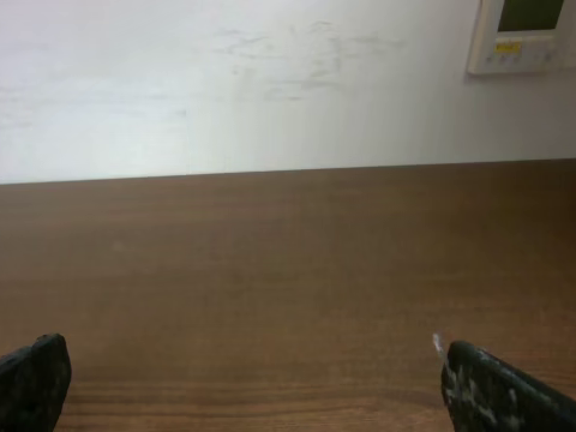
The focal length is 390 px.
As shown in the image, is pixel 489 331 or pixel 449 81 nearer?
pixel 489 331

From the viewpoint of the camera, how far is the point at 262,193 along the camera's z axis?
1.825 feet

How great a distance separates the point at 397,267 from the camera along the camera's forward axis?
41.0cm

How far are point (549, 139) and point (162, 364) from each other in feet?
2.231

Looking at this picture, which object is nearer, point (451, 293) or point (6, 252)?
point (451, 293)

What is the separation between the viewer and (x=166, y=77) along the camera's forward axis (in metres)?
0.543

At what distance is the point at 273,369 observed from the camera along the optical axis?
295 millimetres

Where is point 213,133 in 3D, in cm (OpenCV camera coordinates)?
(-11.6, -12.6, 59.1)

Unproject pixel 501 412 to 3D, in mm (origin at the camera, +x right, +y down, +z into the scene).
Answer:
(40, 37, 76)

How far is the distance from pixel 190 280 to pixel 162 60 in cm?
32.8

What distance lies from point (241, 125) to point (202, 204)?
0.144 meters

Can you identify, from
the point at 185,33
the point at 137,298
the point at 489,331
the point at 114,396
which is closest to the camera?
the point at 114,396

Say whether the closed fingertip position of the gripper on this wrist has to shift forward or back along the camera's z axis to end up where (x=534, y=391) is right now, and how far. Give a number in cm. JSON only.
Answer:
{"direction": "back", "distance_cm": 2.4}

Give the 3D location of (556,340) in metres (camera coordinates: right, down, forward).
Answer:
(0.214, 0.100, 0.326)

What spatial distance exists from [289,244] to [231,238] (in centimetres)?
7.0

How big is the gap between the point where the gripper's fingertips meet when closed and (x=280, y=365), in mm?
219

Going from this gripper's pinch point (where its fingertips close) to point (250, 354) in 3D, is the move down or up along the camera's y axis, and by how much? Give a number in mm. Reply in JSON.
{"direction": "down", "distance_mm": 75}

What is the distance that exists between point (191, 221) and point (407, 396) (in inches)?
12.58

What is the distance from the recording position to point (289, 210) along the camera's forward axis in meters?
0.513

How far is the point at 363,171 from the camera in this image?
631mm

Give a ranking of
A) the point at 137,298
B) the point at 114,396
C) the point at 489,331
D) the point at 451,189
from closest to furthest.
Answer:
the point at 114,396, the point at 489,331, the point at 137,298, the point at 451,189

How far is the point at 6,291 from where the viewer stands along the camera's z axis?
14.49 inches

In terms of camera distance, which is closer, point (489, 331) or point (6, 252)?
point (489, 331)

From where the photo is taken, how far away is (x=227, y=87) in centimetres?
56.0

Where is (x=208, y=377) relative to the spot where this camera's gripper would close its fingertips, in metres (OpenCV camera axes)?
(-0.053, 0.086, 0.192)

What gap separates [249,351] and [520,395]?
260 millimetres

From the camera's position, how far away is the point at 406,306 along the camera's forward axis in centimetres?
35.8
